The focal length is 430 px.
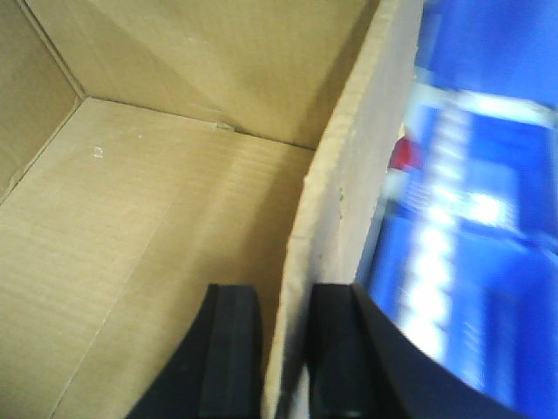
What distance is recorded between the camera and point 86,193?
34.5cm

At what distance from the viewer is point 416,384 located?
0.231 feet

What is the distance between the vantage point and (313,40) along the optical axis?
0.256 m

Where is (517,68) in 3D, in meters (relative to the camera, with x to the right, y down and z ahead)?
(0.287, -0.151, 0.520)

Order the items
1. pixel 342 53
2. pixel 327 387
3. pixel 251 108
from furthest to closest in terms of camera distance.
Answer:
pixel 251 108 → pixel 342 53 → pixel 327 387

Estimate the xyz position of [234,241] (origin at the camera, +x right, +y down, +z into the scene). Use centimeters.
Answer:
(-3.1, 3.4, 31.2)

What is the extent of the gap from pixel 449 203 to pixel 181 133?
12.45 inches

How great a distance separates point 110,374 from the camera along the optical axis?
271 mm

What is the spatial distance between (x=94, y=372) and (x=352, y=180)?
0.223 metres

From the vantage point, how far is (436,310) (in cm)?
42.7

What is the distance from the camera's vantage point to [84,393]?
26.6cm

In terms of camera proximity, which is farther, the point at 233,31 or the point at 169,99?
the point at 169,99

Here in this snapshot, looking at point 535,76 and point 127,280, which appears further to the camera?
point 535,76

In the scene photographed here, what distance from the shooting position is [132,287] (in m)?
0.297

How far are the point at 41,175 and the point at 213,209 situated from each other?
151 mm

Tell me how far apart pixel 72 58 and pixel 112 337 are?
9.39 inches

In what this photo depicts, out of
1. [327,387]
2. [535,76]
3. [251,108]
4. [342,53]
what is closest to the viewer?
[327,387]

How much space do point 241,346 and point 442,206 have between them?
448 millimetres

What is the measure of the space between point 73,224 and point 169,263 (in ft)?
0.287

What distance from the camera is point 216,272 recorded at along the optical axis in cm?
29.8

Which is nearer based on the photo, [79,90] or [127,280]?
[127,280]

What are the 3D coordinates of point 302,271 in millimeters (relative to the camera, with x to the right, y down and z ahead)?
(6, 18, 100)

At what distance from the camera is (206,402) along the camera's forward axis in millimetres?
71
